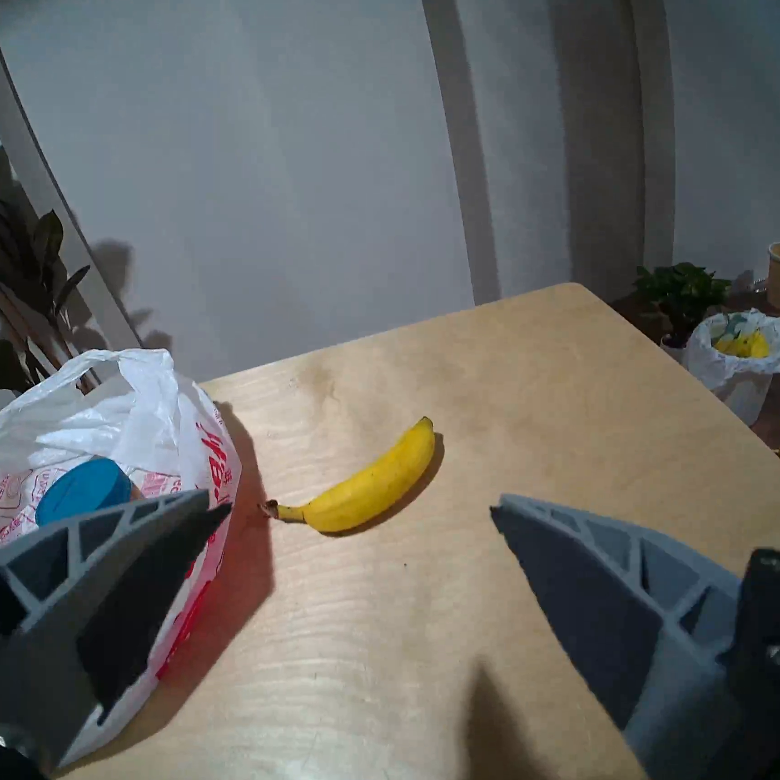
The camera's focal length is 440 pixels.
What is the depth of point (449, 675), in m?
0.235
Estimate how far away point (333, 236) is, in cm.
141.9
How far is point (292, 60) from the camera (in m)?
1.140
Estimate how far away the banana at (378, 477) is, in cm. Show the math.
Physical size ≈ 12.1 cm
Endpoints: (298, 521), (434, 448)
Size in the image = √((434 − 298)² + (521 − 448)²) = 154 px
Distance = focal length × physical size / size in the image = 440 × 12.1 / 154 = 34.6 cm
